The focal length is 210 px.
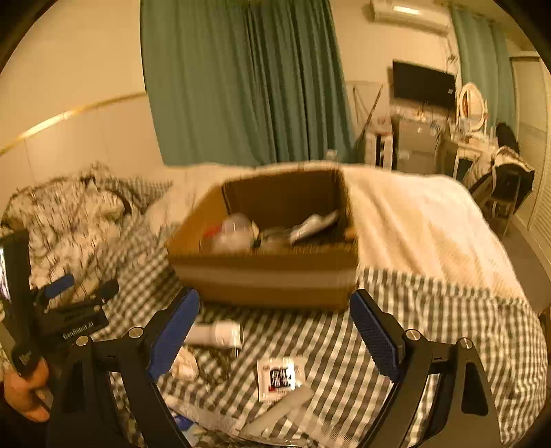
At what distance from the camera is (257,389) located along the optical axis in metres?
0.217

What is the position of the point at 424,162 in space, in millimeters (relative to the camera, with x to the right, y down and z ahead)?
(1351, -616, 1496)

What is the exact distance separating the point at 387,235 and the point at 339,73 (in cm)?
197.0

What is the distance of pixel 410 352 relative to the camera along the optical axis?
0.059 metres

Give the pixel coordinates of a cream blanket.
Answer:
(419, 227)

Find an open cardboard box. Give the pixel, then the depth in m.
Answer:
(266,275), 0.253 m

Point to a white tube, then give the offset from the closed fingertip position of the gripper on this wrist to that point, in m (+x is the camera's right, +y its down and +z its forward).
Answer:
[221,333], offset (-0.077, 0.109, 0.141)

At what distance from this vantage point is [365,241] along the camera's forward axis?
15.72 inches

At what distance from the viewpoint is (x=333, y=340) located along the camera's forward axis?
261 millimetres

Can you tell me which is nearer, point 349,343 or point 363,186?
point 349,343

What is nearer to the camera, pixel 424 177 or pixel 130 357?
pixel 130 357

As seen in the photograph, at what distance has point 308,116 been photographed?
190.7 cm

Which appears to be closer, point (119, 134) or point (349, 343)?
point (349, 343)

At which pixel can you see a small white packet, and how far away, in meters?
(280, 377), 0.225 meters

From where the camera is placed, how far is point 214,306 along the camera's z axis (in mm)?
344

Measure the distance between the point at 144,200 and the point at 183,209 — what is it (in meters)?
0.190

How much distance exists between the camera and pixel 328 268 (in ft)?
0.759

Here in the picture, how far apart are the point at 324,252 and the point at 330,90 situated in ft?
6.870

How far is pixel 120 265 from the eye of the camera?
1.249 feet

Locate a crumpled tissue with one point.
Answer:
(186, 365)

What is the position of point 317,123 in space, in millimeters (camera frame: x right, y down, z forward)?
(430, -1087, 1931)

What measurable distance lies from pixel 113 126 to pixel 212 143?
809 millimetres
